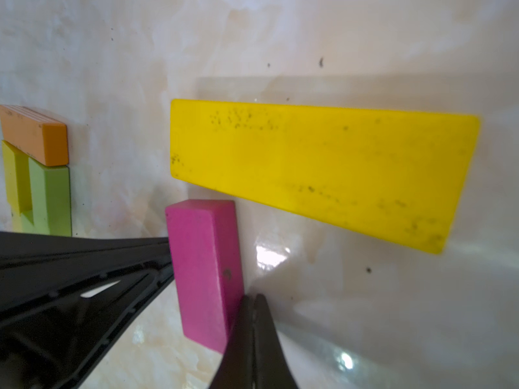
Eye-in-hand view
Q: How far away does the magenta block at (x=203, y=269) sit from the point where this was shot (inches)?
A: The depth is 3.5 inches.
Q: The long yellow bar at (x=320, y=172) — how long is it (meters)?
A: Roughly 0.092 meters at its longest.
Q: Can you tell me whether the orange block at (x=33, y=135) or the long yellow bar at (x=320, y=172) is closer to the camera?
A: The long yellow bar is closer to the camera.
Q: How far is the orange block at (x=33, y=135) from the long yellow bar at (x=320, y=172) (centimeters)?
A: Straight line: 20.9 centimeters.
